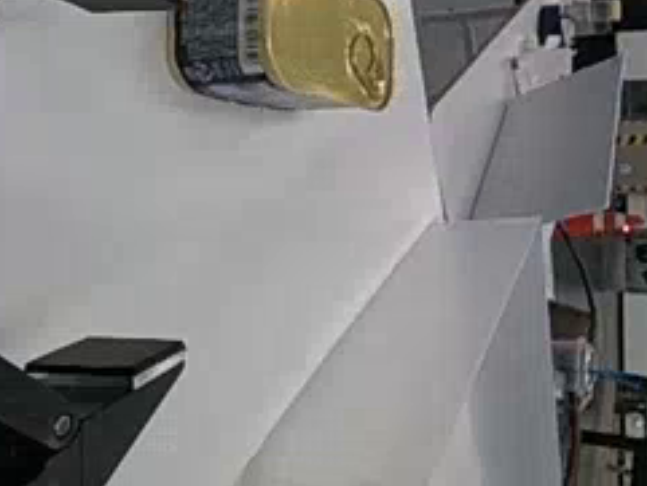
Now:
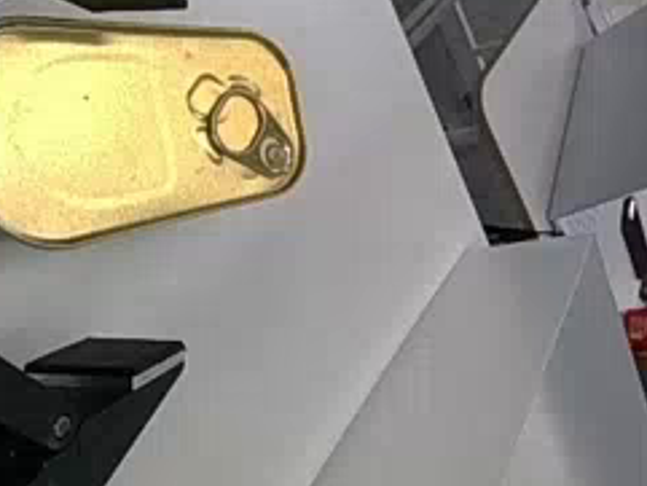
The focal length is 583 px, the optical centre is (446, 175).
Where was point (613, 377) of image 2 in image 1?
[530, 345]
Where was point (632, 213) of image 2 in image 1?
hidden
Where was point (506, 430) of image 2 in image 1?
[484, 325]
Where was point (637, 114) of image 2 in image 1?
[550, 162]
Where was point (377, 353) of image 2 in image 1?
[370, 277]
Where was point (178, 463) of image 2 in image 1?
[255, 302]
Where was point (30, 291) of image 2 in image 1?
[204, 136]
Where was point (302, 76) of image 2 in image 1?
hidden
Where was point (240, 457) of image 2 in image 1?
[287, 316]
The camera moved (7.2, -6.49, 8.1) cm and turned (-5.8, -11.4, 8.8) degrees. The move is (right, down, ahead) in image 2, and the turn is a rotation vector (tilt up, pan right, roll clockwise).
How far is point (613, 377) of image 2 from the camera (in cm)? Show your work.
Match in image 1: (530, 345)
Lens distortion: small
Corrected for the turn = (530, 345) rotated by (5.8, 11.4, -8.8) degrees = (672, 266)
Shift in y = 266 − 377 = -111 px
Pixels from centre = 266 − 175 = 91 px
Depth = (focal length × move down − pixels from centre × move ahead) / shift = (583 × (-6.49) − 91 × 8.1) / (-111) = (-3783.67 − 737.1) / (-111) = -4520.77 / (-111) = 40.7 cm
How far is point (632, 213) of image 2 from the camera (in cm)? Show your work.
Match in image 1: hidden, so can't triangulate
Depth by eye ≈ 108.1 cm
